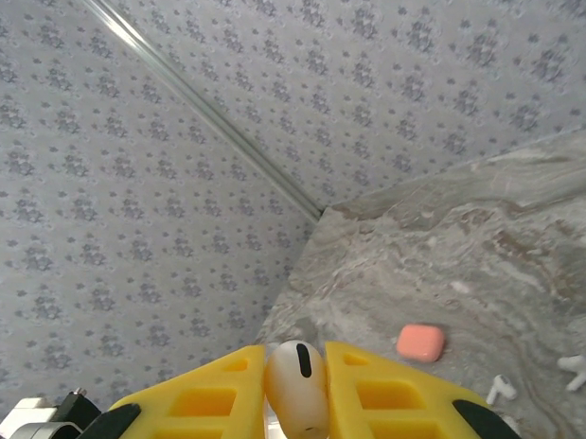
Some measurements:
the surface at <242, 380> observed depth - 72 millimeters
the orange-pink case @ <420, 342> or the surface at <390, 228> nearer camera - the orange-pink case @ <420, 342>
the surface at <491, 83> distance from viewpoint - 544 millimeters
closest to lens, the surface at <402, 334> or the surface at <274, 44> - the surface at <402, 334>
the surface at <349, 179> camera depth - 864 millimeters
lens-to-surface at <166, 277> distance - 765 millimeters
